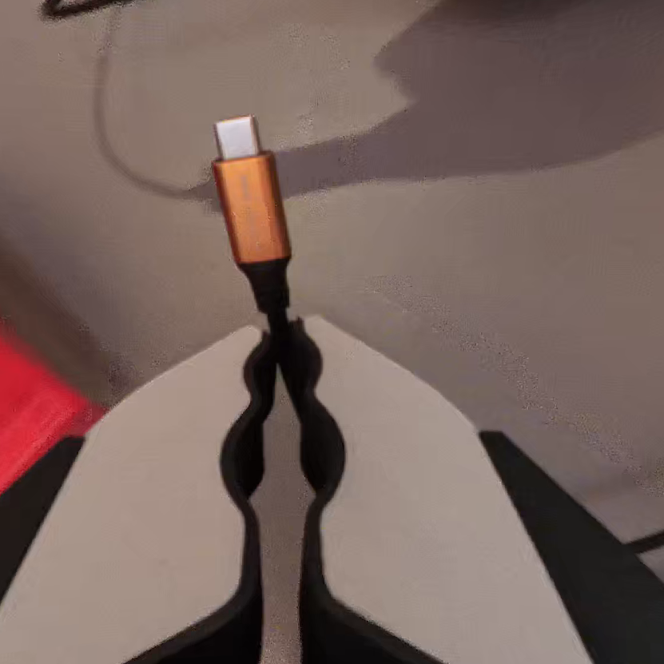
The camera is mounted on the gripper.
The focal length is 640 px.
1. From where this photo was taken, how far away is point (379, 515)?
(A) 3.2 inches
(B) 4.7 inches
(A)
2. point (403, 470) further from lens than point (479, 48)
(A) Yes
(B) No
(B)
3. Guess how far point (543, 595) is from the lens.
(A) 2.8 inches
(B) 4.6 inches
(A)
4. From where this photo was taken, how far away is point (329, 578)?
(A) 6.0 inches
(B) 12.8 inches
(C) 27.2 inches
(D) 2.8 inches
(D)
